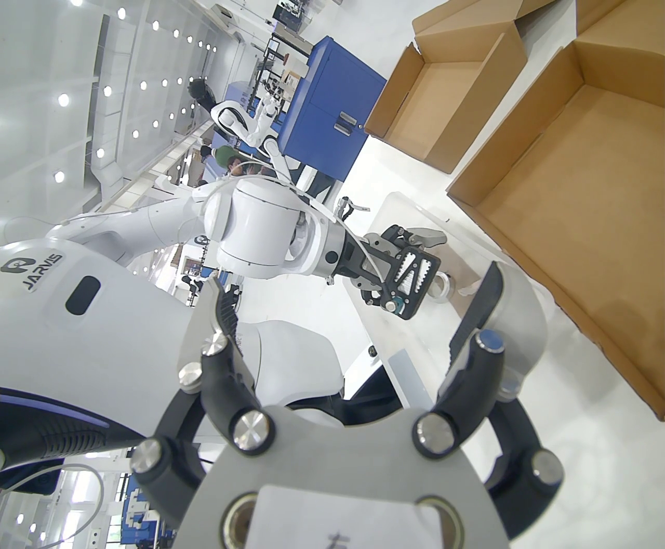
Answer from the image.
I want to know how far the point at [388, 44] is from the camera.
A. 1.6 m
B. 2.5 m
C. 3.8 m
B. 2.5 m
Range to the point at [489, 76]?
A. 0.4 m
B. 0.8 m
A. 0.4 m
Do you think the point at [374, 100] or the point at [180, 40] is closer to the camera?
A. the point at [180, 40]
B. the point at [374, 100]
B. the point at [374, 100]
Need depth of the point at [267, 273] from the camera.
0.3 m
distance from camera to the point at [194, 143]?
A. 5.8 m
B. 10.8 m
A. 5.8 m
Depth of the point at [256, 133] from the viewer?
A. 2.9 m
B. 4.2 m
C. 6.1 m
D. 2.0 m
A. 2.9 m
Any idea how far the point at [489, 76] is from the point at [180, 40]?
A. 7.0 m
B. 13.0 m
A. 7.0 m
